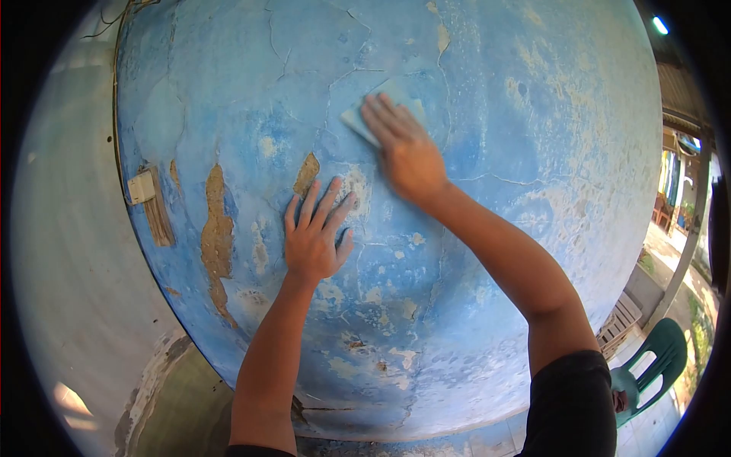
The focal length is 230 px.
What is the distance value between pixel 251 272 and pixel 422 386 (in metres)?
0.629

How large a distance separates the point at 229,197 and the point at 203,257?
0.176m

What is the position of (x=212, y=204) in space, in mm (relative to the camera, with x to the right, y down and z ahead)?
(-307, -60, 377)

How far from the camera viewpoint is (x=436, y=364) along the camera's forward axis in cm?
58.3

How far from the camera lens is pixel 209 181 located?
0.354m

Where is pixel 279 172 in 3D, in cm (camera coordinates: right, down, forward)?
(-14.9, -10.4, 35.5)

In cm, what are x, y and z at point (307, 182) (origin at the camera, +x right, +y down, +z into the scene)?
(-10.2, -8.5, 36.3)

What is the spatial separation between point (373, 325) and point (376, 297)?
86mm

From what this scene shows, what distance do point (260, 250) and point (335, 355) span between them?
0.345m

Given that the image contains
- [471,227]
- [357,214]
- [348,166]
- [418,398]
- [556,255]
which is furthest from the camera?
[418,398]

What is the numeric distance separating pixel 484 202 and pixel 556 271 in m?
0.180

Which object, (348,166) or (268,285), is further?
(268,285)

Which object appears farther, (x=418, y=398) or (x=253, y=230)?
(x=418, y=398)

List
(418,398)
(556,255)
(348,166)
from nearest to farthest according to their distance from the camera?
(348,166) < (556,255) < (418,398)

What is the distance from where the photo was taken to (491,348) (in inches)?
22.21

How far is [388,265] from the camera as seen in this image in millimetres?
431

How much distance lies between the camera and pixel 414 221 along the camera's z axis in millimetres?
391

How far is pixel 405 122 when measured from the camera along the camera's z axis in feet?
0.952

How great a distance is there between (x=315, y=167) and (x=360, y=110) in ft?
0.373

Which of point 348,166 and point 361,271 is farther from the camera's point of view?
point 361,271

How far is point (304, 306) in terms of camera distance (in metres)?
0.364

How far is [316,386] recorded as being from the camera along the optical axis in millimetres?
661

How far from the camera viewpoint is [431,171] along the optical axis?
0.297 m
